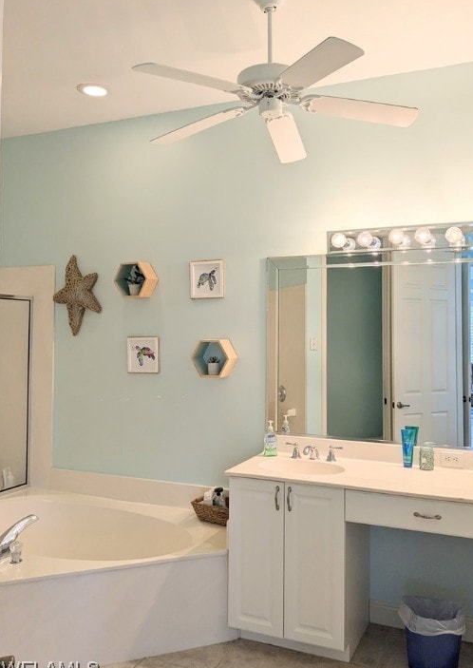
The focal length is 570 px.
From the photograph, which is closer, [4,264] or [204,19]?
[204,19]

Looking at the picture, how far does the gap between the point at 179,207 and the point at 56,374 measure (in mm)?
1409

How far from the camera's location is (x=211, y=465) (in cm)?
335

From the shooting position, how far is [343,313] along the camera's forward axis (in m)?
3.02

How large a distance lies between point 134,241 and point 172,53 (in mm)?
1239

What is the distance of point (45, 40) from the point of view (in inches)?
101

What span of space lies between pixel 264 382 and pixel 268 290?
0.52 m

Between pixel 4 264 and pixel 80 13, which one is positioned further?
pixel 4 264

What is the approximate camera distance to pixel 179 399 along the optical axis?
3441 mm

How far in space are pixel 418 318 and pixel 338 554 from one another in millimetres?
1206

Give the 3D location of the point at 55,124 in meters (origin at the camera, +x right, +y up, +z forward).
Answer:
(-1.18, 1.37, 3.69)

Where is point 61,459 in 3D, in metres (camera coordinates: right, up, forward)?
(-1.17, -0.84, 3.80)

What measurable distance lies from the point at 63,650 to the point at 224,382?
153 centimetres

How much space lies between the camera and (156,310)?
3.52 meters

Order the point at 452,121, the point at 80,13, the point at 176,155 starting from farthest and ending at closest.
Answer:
the point at 176,155 > the point at 452,121 > the point at 80,13

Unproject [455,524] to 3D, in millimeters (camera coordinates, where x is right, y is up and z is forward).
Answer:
(878, -761, 2271)

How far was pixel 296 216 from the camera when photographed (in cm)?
313

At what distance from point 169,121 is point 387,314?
178 centimetres

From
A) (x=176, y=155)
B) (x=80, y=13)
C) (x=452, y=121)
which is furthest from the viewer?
(x=176, y=155)

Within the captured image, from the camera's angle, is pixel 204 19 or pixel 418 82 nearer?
pixel 204 19

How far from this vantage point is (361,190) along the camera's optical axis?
9.83 ft

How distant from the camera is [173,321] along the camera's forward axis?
3468mm

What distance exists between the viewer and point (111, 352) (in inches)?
144
